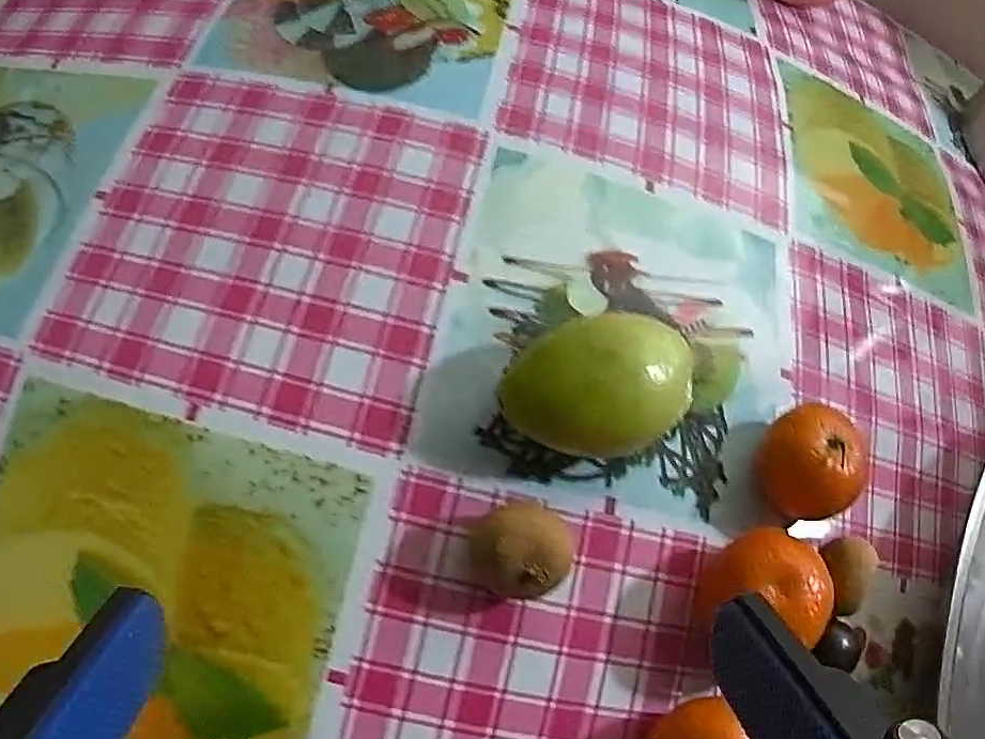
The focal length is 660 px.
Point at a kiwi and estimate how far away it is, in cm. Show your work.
Pixel: (521, 549)
Edges: (469, 555), (574, 543)
Apparent size = sqrt((574 - 469)**2 + (555 - 543)**2) = 106 px
True size ~ 2.7 cm
Depth = focal length * true size / apparent size = 660 * 2.7 / 106 = 16.8 cm
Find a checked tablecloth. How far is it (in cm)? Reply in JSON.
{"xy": [251, 226], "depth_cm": 20.4}
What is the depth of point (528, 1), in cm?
25.4
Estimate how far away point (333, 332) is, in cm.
19.5
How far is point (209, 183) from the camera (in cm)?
20.8
